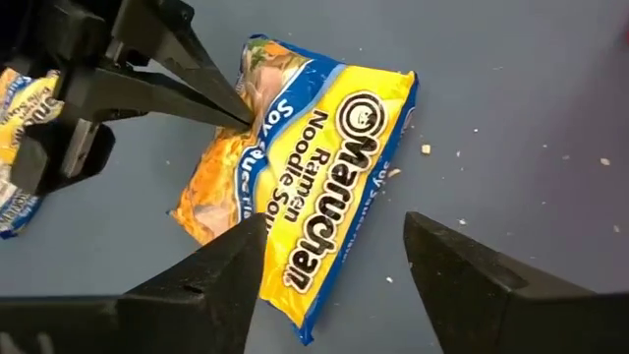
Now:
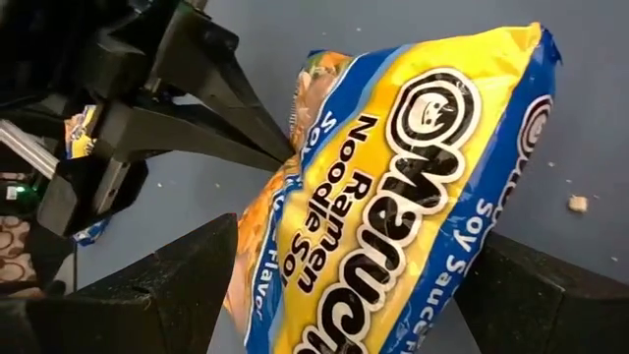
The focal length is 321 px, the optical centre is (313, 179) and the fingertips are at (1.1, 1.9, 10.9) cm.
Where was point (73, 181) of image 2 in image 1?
[43, 142]
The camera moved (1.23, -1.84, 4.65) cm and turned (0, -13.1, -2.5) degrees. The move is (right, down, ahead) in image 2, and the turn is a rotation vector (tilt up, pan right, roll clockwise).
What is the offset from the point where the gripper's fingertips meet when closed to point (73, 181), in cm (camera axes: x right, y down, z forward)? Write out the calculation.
Match in image 1: (43, 142)
Lens distortion: small
Without the rotation = (43, 142) rotated by (0, 13.1, 2.5) degrees = (151, 139)
Disparity in x = 151 - 73 = 78 px
Pixels from centre = 151 - 313 = -162 px
Depth = (focal length * move right - pixels from centre * move ahead) / disparity = (321 * 1.23 - (-162) * 4.65) / 78 = (394.83 - (-753.3)) / 78 = 1148.13 / 78 = 14.7 cm
Right of the camera = (x - centre x) * depth / focal length = (73 - 313) * 14.7 / 321 = -11.0 cm
Down from the camera = (y - centre y) * depth / focal length = (181 - 179) * 14.7 / 321 = 0.1 cm
Offset = (right, down, depth) - fingertips = (-11.0, 0.1, 14.7) - (1.1, 1.9, 10.9) = (-12.1, -1.8, 3.8) cm
Between the fingers? no
